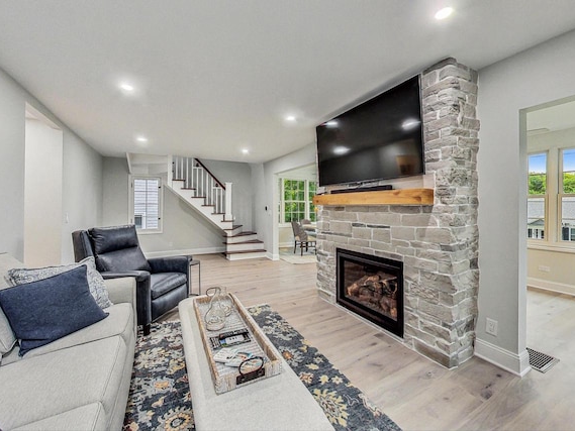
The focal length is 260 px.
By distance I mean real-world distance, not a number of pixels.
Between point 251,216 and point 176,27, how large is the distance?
611 cm

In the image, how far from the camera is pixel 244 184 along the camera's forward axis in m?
7.51

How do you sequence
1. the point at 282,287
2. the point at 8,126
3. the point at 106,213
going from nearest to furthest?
the point at 8,126 < the point at 282,287 < the point at 106,213

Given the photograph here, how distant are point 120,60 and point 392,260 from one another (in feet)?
9.60

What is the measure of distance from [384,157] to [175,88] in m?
2.14

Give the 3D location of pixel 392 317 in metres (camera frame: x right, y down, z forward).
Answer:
(1.04, 1.02, 2.63)

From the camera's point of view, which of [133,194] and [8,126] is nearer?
[8,126]

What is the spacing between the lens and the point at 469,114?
219 centimetres

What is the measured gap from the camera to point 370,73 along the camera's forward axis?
2.31m

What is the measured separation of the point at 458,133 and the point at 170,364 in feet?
9.68

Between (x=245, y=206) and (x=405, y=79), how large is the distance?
571 centimetres

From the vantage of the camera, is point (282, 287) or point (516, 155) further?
point (282, 287)

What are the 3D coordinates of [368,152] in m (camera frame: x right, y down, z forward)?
(0.84, -0.66, 2.75)

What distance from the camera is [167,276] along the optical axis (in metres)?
3.01

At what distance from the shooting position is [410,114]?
2.30 metres

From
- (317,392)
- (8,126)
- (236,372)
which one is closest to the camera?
(236,372)

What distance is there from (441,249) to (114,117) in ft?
12.9

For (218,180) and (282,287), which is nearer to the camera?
(282,287)

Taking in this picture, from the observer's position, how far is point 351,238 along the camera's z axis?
123 inches

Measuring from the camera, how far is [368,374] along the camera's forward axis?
1995mm

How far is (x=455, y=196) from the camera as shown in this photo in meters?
2.11

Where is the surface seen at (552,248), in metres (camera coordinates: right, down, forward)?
(3.83, 0.48, 3.90)

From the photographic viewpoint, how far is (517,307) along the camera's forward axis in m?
2.03
